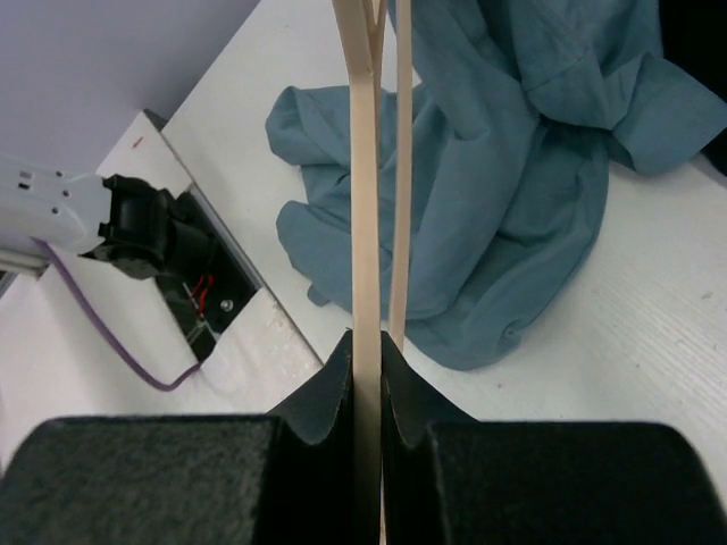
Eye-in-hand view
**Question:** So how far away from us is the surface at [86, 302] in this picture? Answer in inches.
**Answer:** 25.0

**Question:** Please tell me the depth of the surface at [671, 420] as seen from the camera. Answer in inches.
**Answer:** 12.1

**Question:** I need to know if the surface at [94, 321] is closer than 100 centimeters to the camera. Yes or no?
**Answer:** Yes

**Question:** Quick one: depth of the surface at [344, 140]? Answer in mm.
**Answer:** 421

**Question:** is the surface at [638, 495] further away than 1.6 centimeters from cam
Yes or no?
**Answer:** Yes

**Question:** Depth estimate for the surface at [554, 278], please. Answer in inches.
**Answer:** 13.2

